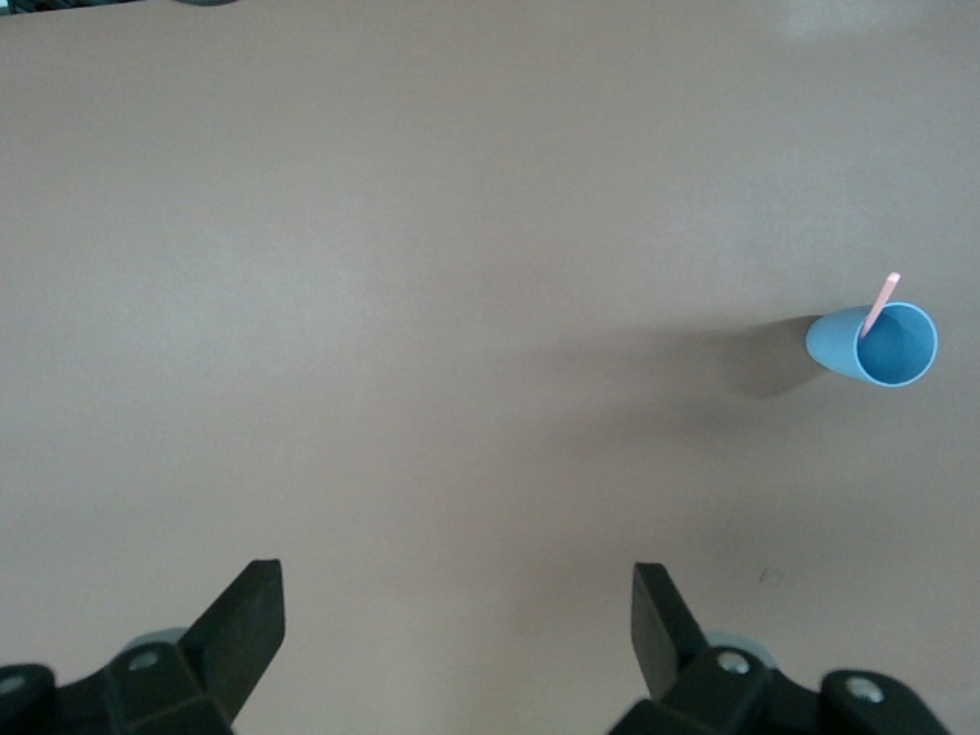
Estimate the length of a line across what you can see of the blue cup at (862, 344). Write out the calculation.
Actual size ~ 11.7 cm
Opposite edges: (806, 344), (937, 344)
Size in the image = 937 - 806 = 131 px
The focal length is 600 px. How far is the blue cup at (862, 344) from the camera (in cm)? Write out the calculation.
Depth = focal length * actual size / size in the image = 600 * 11.7 / 131 = 53.6 cm
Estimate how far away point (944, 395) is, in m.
0.642
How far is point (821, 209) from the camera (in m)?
0.620
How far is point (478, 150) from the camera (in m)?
0.607
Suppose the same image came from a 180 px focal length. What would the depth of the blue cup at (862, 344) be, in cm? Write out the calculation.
Depth = focal length * actual size / size in the image = 180 * 11.7 / 131 = 16.1 cm
